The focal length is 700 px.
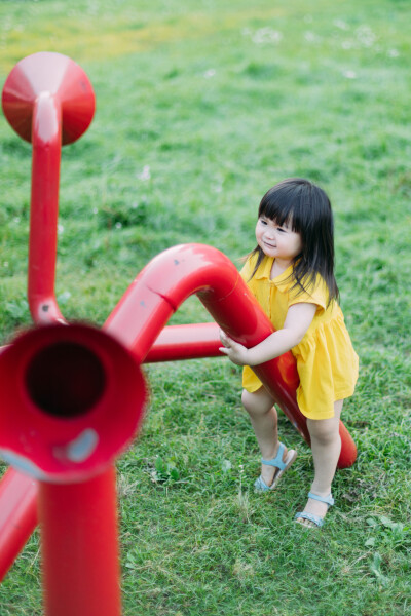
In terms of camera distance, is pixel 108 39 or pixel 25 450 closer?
pixel 25 450

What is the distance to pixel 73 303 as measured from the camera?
11.0 feet

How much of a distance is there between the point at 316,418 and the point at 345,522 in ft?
1.28

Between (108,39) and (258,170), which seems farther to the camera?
(108,39)

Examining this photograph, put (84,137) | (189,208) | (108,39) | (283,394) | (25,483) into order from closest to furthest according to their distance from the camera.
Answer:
(25,483), (283,394), (189,208), (84,137), (108,39)

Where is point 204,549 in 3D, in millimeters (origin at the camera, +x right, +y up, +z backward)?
(-1, -704, -2031)

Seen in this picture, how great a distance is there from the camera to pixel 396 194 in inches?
174

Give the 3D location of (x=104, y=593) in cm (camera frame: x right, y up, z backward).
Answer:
(-17, -48, -116)

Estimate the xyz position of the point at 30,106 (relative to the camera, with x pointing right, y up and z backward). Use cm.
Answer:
(-63, 73, -251)

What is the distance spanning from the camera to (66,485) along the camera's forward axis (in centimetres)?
106

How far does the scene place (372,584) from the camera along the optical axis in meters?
1.92

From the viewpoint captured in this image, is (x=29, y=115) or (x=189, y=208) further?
(x=189, y=208)

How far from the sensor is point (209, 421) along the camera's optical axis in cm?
262

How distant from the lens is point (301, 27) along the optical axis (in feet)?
26.0

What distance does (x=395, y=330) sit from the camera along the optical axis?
3238 millimetres

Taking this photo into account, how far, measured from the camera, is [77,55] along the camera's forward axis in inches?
297

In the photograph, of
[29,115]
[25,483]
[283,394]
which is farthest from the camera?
[29,115]

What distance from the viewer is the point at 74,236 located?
4.06 m

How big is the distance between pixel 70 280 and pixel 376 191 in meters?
2.08

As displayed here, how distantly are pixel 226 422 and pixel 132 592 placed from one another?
85 cm

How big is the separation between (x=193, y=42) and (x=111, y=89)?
181cm

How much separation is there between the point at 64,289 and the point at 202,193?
139 centimetres

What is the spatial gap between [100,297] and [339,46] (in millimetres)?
5008
